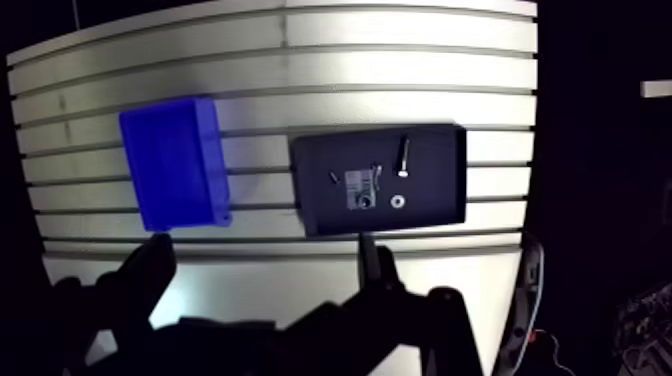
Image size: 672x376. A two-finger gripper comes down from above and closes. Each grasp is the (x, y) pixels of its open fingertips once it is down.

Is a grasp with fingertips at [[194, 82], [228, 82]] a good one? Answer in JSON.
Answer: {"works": false, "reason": "slips"}

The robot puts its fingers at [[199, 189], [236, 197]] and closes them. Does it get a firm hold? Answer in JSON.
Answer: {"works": true}

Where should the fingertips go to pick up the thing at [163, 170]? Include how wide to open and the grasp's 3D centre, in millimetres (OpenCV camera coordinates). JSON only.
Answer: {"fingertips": [[199, 177], [232, 177]], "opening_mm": 42, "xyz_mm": [-140, -25, 445]}

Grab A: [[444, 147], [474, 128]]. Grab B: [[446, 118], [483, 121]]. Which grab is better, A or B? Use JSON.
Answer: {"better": "A", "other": "slips"}

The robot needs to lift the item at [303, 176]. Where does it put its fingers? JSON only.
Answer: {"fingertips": [[379, 119], [381, 144]]}

